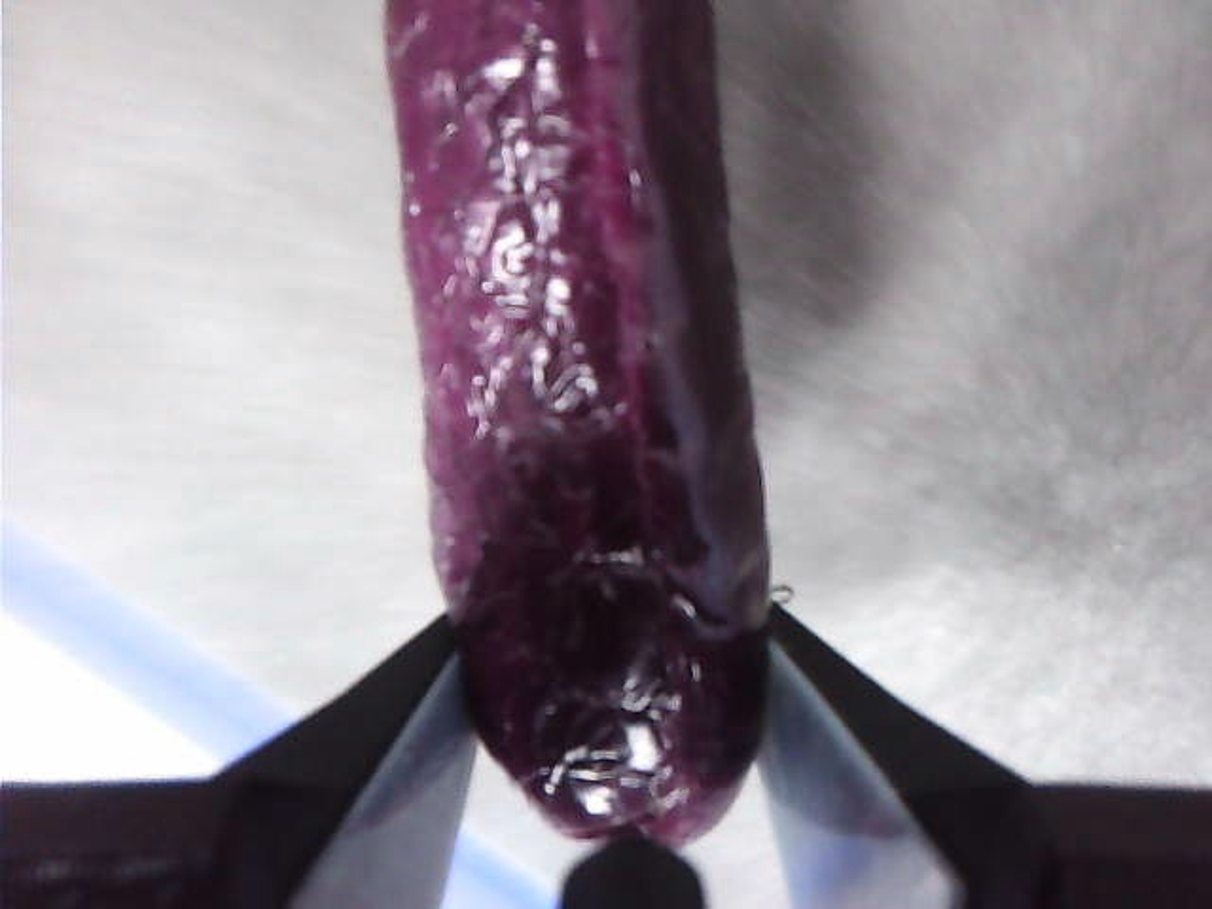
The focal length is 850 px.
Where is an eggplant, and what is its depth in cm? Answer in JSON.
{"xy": [599, 521], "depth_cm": 9.5}
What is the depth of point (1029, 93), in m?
0.12
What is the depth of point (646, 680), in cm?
9.9
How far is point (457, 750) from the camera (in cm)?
10.9
